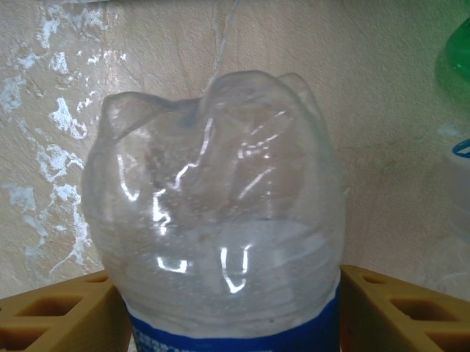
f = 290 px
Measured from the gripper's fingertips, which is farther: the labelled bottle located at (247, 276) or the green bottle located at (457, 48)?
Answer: The green bottle
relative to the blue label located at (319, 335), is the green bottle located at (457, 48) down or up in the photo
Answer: Up
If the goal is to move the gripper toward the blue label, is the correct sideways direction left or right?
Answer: Right
